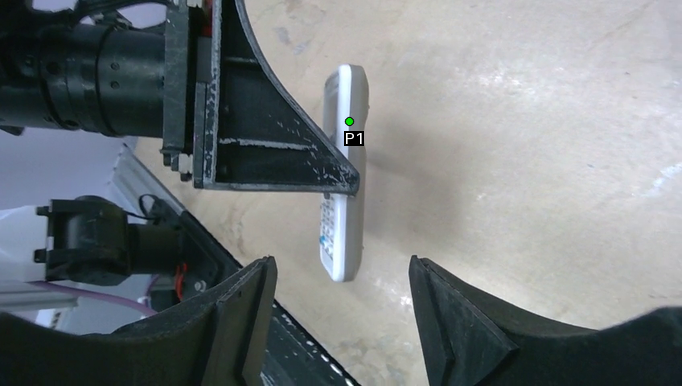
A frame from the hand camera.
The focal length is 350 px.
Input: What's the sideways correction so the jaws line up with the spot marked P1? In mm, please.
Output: 3 mm to the right.
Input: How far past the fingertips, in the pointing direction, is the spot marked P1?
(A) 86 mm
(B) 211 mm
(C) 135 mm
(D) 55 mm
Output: A
